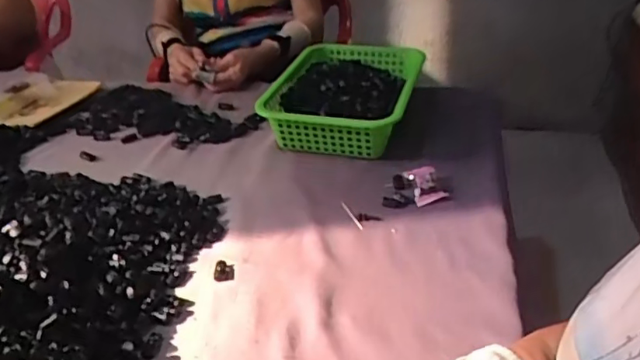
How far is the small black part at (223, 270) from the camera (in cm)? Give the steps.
Edge pixels: (221, 259), (221, 281)
True size ~ 2.5 cm
Size in pixels = 281 - 259 = 22 px
Focal length ~ 540 px
Depth = focal length * true size / size in pixels = 540 * 2.5 / 22 = 61.4 cm
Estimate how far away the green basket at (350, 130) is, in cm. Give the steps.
Edge pixels: (256, 101), (408, 101)
True size ~ 25.2 cm
Size in pixels = 408 - 256 = 152 px
Depth = focal length * true size / size in pixels = 540 * 25.2 / 152 = 89.5 cm
